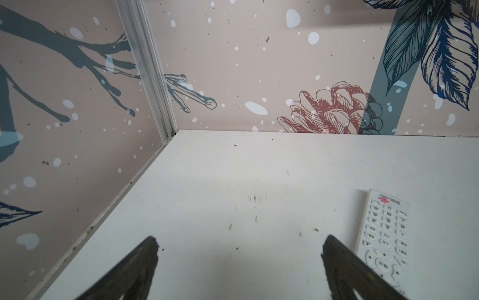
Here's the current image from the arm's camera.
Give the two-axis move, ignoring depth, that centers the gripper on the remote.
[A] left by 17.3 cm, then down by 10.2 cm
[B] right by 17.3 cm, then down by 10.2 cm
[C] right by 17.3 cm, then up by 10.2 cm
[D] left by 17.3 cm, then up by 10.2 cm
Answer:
B
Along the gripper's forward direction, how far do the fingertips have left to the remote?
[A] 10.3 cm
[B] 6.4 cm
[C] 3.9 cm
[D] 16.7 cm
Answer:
B
